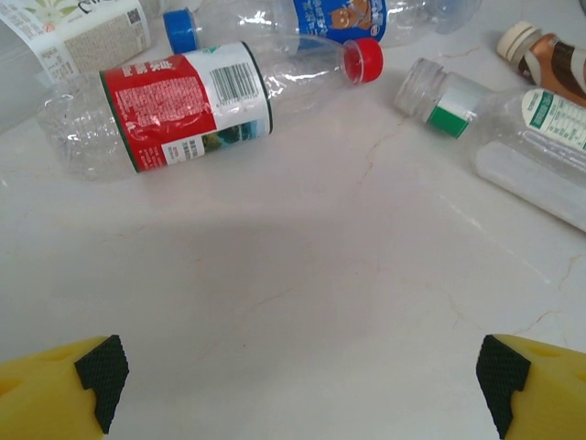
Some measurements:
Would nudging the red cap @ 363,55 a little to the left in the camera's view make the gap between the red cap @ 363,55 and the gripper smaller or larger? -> Smaller.
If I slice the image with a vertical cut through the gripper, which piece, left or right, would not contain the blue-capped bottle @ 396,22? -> Left.
